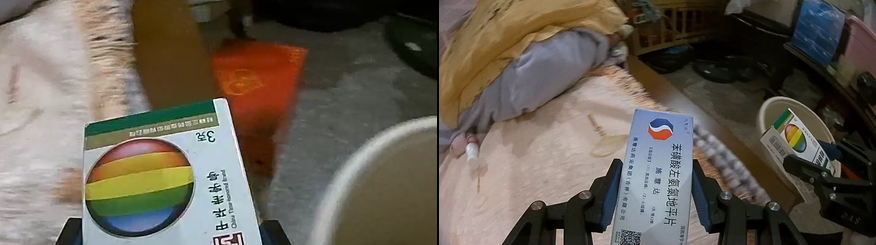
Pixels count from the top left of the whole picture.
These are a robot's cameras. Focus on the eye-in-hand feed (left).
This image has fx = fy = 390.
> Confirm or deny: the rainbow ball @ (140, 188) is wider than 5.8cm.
No
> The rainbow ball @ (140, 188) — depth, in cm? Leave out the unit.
11.4
